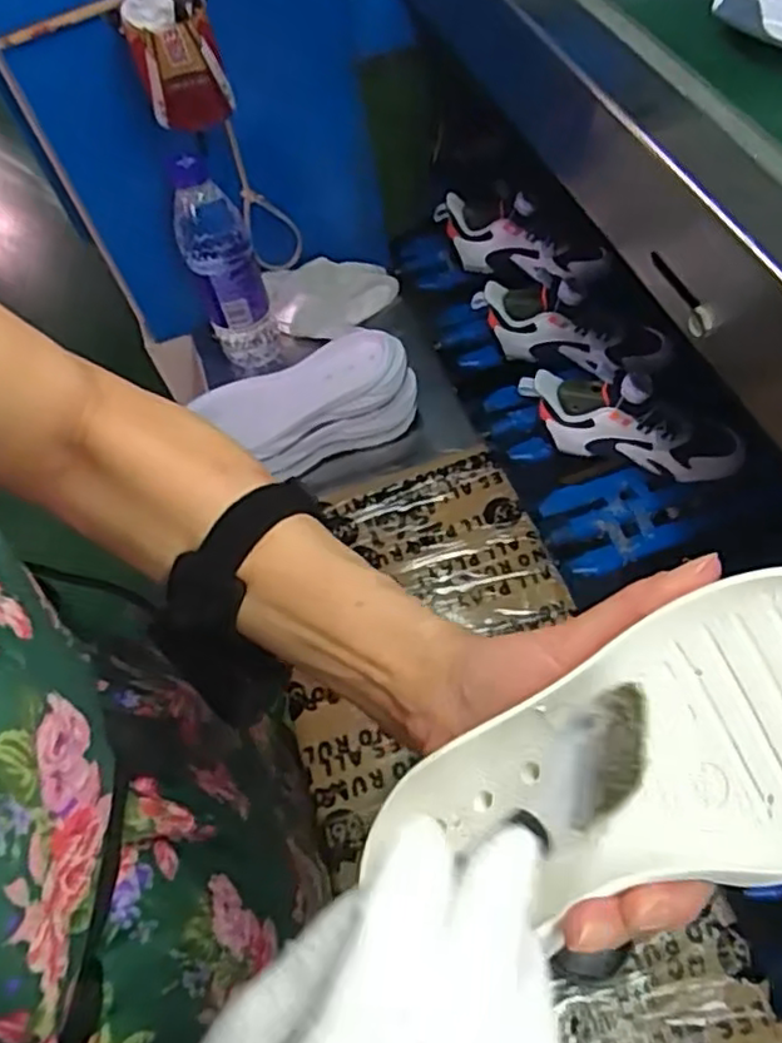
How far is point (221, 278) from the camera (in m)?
0.72
